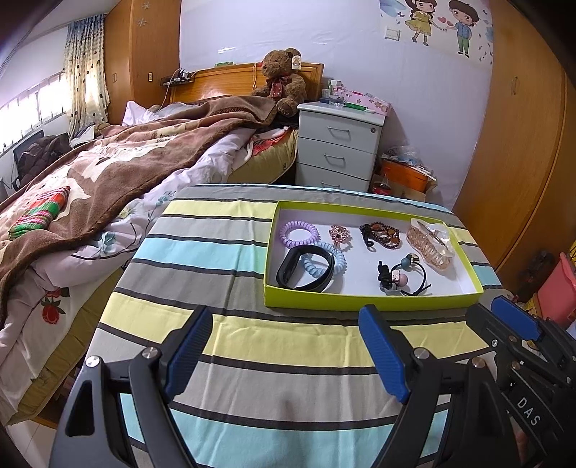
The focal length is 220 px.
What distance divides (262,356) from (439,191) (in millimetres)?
1545

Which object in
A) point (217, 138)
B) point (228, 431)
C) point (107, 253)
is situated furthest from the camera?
point (217, 138)

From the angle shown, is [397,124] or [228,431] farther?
[397,124]

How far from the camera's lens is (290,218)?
31.7 cm

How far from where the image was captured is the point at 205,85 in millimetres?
1400

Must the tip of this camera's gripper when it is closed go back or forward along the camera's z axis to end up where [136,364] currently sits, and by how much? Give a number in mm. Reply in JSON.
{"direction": "back", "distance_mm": 71}

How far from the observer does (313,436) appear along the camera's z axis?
0.420ft

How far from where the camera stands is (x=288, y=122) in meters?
1.021

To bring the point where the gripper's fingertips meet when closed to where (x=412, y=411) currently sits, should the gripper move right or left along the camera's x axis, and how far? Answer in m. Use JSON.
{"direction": "right", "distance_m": 0.038}

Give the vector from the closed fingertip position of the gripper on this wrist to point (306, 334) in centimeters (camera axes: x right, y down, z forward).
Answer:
(2.1, 4.8, 6.7)

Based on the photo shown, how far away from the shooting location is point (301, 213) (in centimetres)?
31.4

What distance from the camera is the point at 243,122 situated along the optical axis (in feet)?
2.659

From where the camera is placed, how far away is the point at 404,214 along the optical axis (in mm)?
304

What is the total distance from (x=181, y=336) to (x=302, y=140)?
107.6 centimetres

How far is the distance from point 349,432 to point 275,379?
8.1 cm

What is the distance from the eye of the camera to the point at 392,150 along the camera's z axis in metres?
1.161

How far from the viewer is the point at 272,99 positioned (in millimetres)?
1020

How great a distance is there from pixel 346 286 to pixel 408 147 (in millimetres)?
1234

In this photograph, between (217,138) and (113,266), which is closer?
(113,266)

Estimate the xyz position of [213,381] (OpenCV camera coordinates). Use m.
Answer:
(-0.062, 0.115, 0.159)

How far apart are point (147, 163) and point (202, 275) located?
60.8 centimetres

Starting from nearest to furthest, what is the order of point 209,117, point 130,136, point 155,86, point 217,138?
point 217,138 → point 209,117 → point 130,136 → point 155,86

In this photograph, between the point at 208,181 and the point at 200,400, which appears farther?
the point at 208,181

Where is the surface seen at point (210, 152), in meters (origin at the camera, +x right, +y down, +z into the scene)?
(-0.242, -0.313, 0.650)

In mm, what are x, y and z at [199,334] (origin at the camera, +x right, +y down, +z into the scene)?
(-40, 41, 92)

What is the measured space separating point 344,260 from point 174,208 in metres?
0.286

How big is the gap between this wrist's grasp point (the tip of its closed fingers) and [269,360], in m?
0.082
